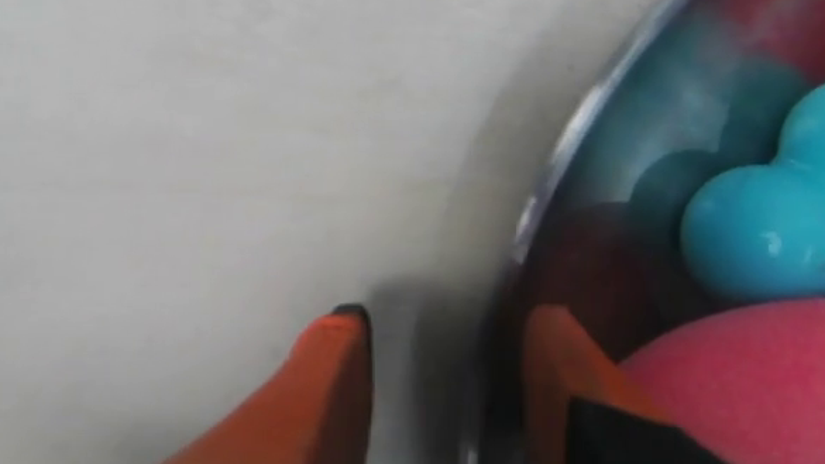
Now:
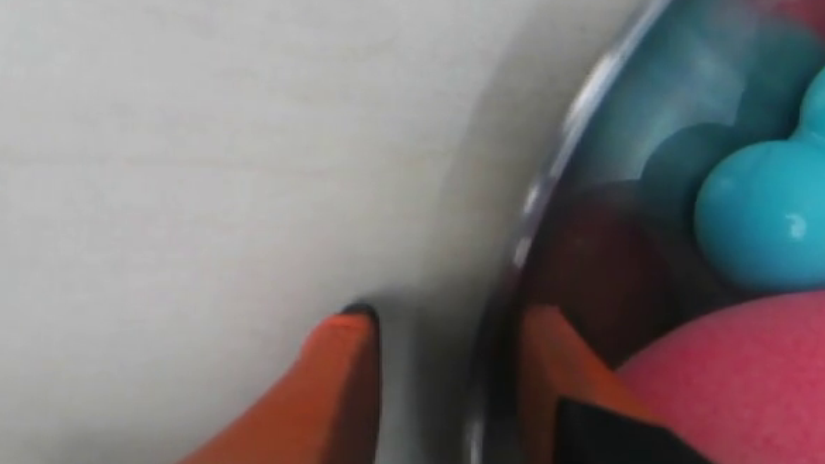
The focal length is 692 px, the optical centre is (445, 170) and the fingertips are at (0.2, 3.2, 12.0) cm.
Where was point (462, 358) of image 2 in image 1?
[459, 364]
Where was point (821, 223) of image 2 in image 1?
[796, 240]
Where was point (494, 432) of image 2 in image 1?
[492, 432]
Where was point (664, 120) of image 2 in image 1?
[652, 145]
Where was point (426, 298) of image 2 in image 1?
[425, 311]
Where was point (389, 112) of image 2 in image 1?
[393, 143]
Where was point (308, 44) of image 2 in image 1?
[321, 83]
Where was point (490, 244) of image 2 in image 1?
[485, 265]
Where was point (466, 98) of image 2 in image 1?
[464, 131]
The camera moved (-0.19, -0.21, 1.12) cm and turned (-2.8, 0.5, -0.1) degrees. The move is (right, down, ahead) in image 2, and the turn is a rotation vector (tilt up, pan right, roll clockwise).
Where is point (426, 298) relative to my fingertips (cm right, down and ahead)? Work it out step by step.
Match in image 1: (425, 311)
Lens distortion: small
Without the rotation = (425, 311) rotated by (2.8, -0.5, 0.1) degrees = (419, 276)
Disparity in y = 276 − 298 = -22 px
Pixels from centre = 276 − 170 = 106 px
Depth = (focal length × move down − pixels from centre × move ahead) ÷ disparity = (692 × (-0.21) − 106 × 1.12) ÷ (-22) = (-145.32 − 118.72) ÷ (-22) = -264.04 ÷ (-22) = 12.0 cm
Right of the camera = (x − centre x) × depth ÷ focal length = (426 − 445) × 12.0 ÷ 692 = -0.3 cm
Down from the camera = (y − centre y) × depth ÷ focal length = (298 − 170) × 12.0 ÷ 692 = 2.2 cm
From the fingertips = (right, down, depth) − fingertips = (-0.3, 2.2, 12.0) − (0.2, 3.2, 12.0) = (-0.5, -1.0, 0.0) cm
Between the fingers? yes
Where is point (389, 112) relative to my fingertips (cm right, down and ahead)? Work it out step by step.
Match in image 1: (393, 143)
Lens distortion: small
Without the rotation = (393, 143) rotated by (2.8, -0.5, 0.1) degrees = (387, 109)
Disparity in y = 109 − 112 = -3 px, too small to triangulate
Depth by eye ≈ 10.9 cm
Right of the camera = (x − centre x) × depth ÷ focal length = (389 − 445) × 10.9 ÷ 692 = -0.9 cm
Down from the camera = (y − centre y) × depth ÷ focal length = (112 − 170) × 10.9 ÷ 692 = -0.9 cm
From the fingertips = (right, down, depth) − fingertips = (-0.9, -0.9, 10.9) − (0.2, 3.2, 12.0) = (-1.1, -4.1, -1.1) cm
Between the fingers? no
